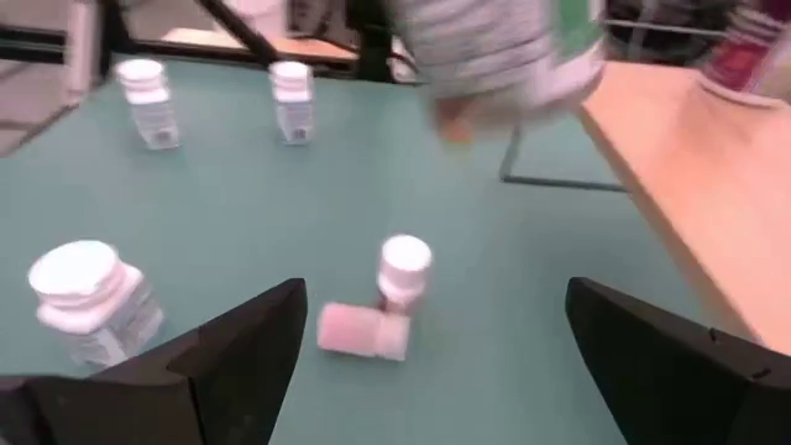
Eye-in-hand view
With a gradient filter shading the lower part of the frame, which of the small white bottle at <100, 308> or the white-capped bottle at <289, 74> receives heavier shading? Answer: The small white bottle.
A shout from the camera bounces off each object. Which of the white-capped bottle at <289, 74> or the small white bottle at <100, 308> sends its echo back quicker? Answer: The small white bottle.
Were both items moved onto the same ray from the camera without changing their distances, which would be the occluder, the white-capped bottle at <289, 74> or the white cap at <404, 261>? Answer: The white cap.
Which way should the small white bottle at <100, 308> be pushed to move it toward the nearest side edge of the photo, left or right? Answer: Left.
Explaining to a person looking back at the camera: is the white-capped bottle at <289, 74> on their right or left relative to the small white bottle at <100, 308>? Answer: Left.
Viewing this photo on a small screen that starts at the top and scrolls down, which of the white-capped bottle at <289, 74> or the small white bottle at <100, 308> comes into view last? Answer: The small white bottle.
